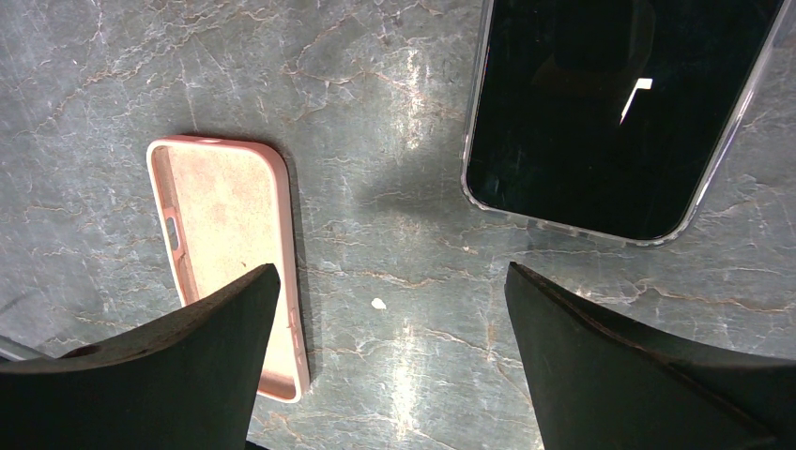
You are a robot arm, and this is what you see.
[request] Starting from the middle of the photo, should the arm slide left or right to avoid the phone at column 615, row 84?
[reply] left
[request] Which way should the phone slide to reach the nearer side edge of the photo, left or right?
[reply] right
